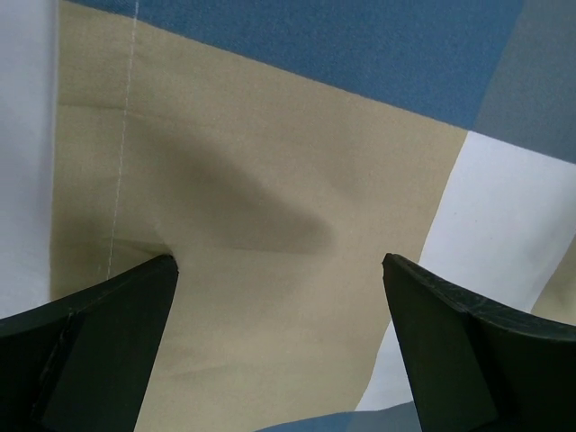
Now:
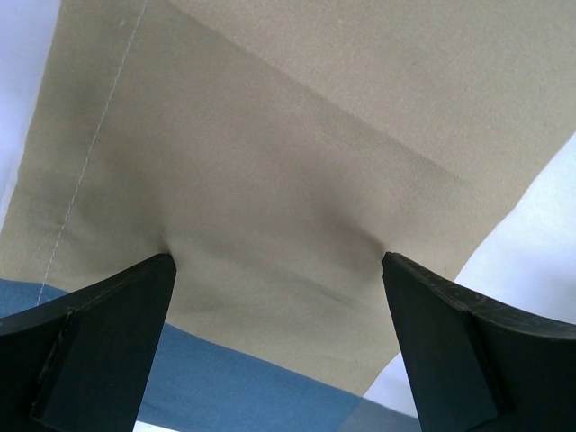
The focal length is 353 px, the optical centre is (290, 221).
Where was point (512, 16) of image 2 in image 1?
out of view
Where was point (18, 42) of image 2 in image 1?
out of view
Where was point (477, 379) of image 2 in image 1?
on the gripper
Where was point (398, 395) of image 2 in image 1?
[462, 237]
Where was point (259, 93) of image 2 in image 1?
out of view
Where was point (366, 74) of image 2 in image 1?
out of view
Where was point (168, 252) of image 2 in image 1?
on the gripper
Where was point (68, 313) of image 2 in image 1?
on the gripper
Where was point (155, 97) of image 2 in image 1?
out of view
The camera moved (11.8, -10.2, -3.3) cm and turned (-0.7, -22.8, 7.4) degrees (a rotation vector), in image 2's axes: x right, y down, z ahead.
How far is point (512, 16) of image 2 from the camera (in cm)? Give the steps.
In image 1: out of view, so can't triangulate
Depth by eye: about 11.5 cm
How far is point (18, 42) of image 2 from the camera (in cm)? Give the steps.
In image 1: out of view, so can't triangulate
Depth by eye: about 11.0 cm
